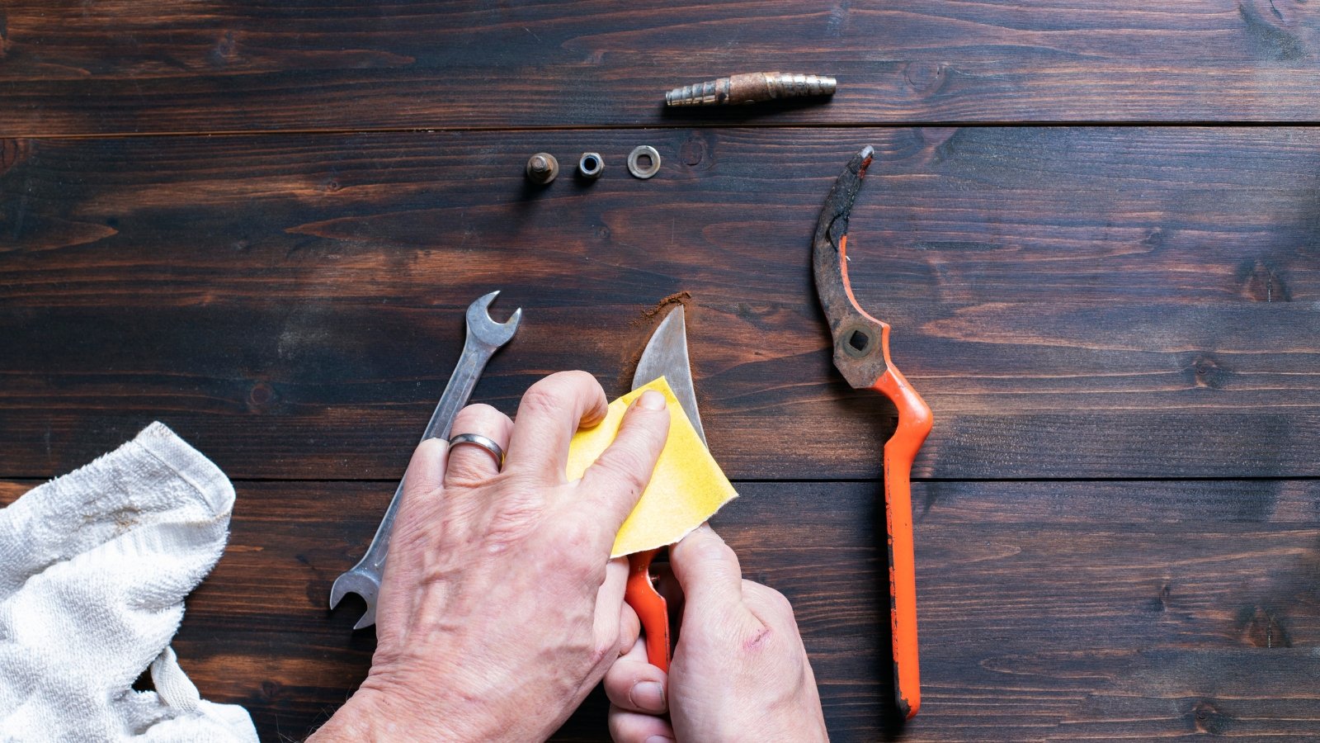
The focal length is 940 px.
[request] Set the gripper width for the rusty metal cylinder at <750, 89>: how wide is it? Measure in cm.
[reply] approx. 1.1 centimetres
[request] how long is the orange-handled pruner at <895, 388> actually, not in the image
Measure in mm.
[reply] approx. 198 millimetres
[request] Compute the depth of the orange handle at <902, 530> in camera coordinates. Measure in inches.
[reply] approx. 13.2 inches
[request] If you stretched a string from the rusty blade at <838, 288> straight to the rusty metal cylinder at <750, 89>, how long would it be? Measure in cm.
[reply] approx. 8.2 centimetres
